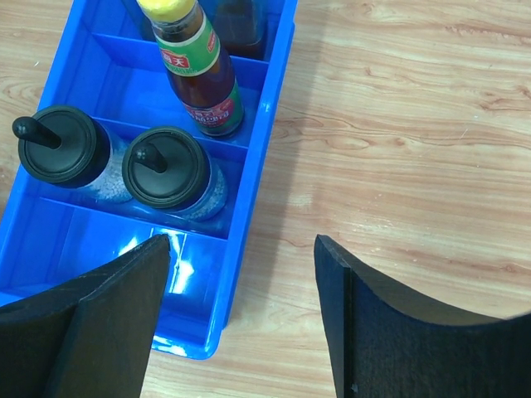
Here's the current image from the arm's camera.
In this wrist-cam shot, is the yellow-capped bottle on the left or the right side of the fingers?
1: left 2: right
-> 1: left
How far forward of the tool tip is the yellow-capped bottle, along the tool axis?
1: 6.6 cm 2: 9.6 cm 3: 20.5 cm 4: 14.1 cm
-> 4: 14.1 cm
